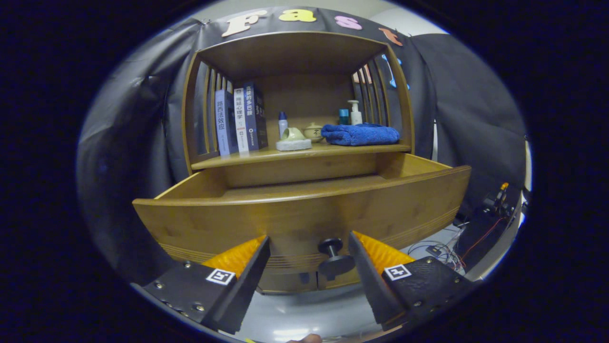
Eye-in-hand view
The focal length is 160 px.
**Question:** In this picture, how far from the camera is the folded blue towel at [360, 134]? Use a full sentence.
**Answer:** The folded blue towel at [360, 134] lies at roughly 329 mm from the camera.

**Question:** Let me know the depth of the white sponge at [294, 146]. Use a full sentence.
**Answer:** The z-distance from the camera to the white sponge at [294, 146] is 337 mm.

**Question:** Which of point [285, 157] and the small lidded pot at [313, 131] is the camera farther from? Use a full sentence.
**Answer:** Between point [285, 157] and the small lidded pot at [313, 131], the one lying at greater depth is the small lidded pot at [313, 131].

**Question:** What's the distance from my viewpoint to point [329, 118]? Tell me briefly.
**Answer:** The camera's distance to point [329, 118] comes out to 623 mm.

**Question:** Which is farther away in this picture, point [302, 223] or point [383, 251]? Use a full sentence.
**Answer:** When point [302, 223] and point [383, 251] are compared by camera distance, the farther is point [302, 223].

